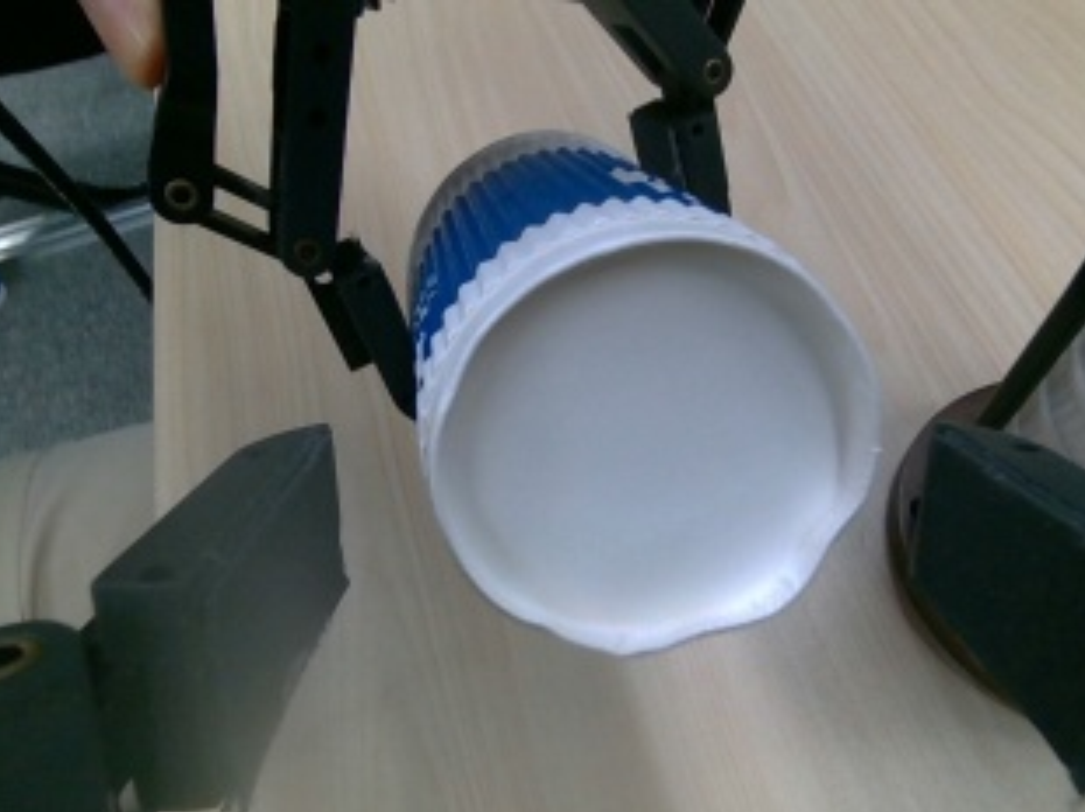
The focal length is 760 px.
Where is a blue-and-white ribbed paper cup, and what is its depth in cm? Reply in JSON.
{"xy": [649, 393], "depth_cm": 9.8}
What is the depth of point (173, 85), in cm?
11.8
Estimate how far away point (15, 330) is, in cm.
116.7
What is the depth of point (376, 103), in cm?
35.8
